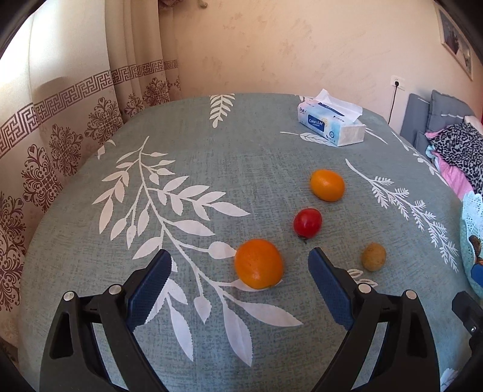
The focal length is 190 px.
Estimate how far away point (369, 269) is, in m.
0.136
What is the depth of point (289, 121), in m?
0.366
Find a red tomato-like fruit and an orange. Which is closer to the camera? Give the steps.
Red tomato-like fruit: pixel (307, 222), depth ~ 16.1 cm
Orange: pixel (259, 264), depth ~ 12.9 cm
Compare the depths: 12.9 < 16.1
Closer: orange
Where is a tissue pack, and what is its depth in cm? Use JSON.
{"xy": [322, 118], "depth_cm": 30.0}
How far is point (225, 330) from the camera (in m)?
0.114
